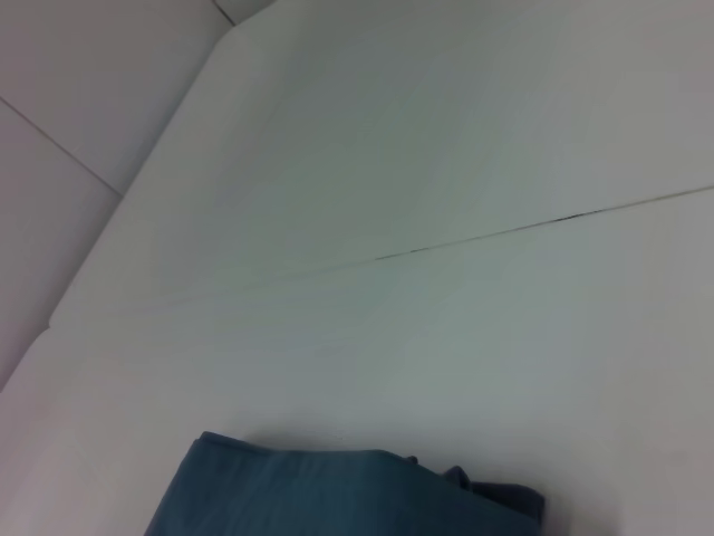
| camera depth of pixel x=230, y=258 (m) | 0.643 |
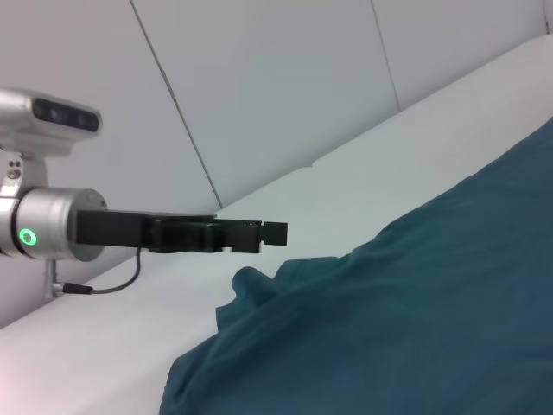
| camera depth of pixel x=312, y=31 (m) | 0.854 |
